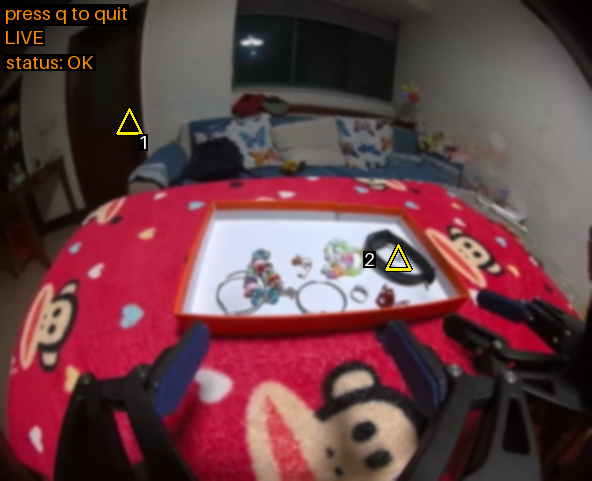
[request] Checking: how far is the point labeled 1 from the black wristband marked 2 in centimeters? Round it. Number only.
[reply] 225
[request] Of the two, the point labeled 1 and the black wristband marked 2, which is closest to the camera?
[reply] black wristband marked 2
